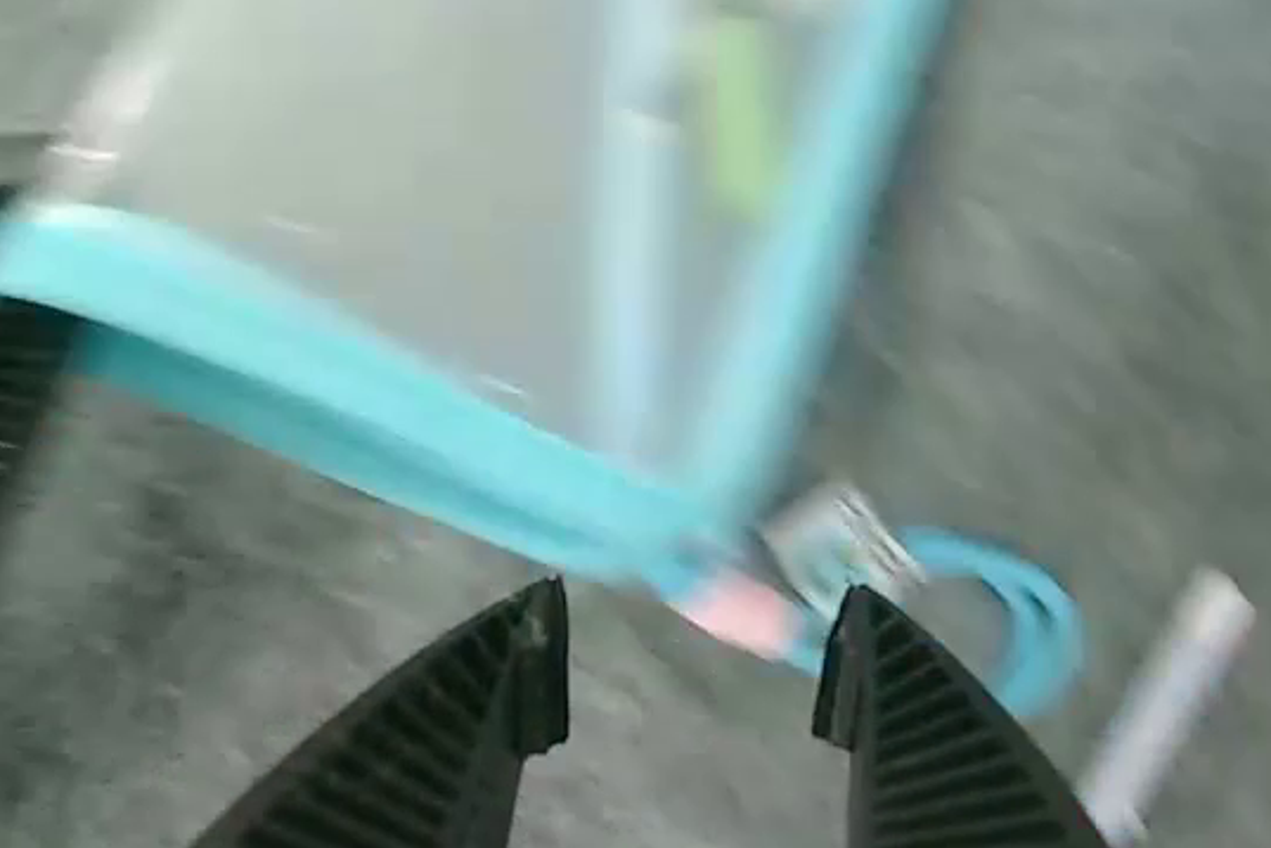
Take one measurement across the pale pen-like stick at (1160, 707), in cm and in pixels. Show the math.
Physical span ≈ 2.1 cm
Edges: (1127, 690), (1194, 726)
Apparent span = sqrt((1194 - 1127)^2 + (726 - 690)^2) = 76 px
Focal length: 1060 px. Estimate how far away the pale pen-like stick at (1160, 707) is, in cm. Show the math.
Depth = focal length * physical span / apparent span = 1060 * 2.1 / 76 = 29.3 cm
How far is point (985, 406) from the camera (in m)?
0.271
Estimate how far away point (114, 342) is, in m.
0.163
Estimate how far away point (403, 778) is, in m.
0.096
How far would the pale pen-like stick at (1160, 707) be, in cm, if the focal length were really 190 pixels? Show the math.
Depth = focal length * physical span / apparent span = 190 * 2.1 / 76 = 5.2 cm
